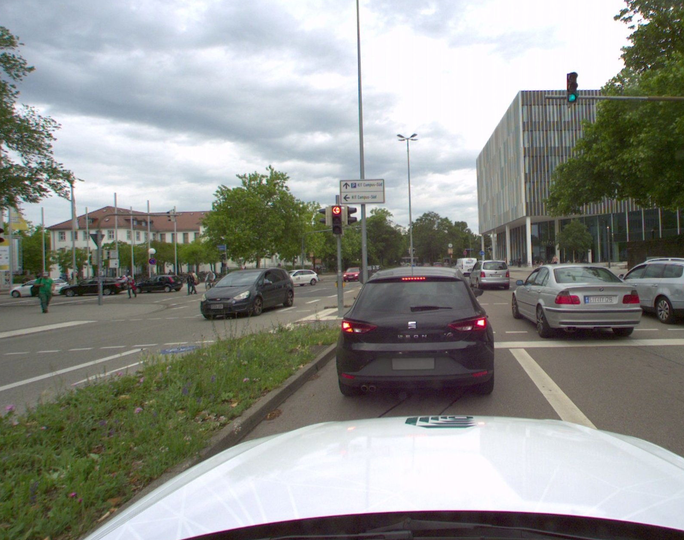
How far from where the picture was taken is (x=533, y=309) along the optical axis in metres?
7.95

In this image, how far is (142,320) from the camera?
1714 centimetres

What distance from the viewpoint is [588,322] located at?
19.2ft

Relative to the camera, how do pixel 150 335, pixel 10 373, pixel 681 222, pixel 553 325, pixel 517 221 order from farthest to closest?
pixel 517 221, pixel 681 222, pixel 150 335, pixel 10 373, pixel 553 325

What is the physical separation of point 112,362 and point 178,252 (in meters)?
64.0

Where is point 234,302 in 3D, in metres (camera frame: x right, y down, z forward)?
(-3.39, 1.05, 15.14)

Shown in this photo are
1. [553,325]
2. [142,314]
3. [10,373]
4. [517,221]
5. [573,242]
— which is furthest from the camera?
[517,221]

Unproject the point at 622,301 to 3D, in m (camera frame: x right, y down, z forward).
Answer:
(4.40, 0.50, 5.77)

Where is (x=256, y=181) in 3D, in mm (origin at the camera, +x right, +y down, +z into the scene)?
(-8540, -9377, 47258)

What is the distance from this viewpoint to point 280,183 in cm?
4926

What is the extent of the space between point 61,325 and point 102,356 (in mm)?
8722

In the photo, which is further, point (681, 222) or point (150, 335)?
point (681, 222)

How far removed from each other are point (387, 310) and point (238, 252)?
41.5m

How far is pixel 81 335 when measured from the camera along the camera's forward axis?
1351cm

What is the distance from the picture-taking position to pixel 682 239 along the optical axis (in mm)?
18080

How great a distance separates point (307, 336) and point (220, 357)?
93.8 inches

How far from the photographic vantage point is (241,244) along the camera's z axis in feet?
144

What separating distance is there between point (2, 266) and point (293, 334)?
4833 centimetres

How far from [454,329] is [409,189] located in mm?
39261

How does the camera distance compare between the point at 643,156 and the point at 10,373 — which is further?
the point at 643,156

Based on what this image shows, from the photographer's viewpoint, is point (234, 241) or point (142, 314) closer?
point (142, 314)

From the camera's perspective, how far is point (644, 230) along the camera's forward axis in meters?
53.8

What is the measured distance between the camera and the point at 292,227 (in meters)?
49.3
